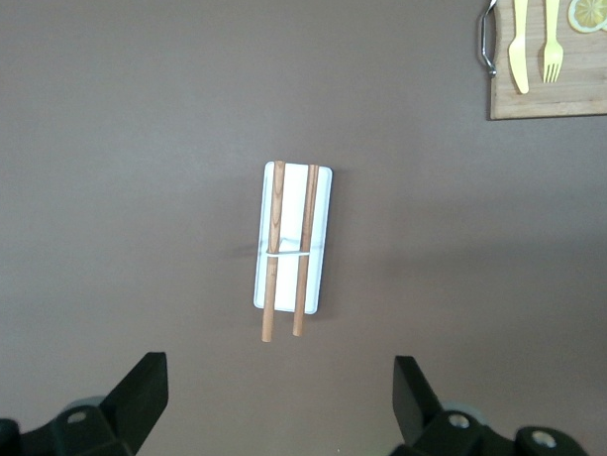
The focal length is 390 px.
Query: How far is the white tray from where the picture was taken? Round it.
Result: 56 centimeters
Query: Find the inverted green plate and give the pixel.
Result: No inverted green plate in this image
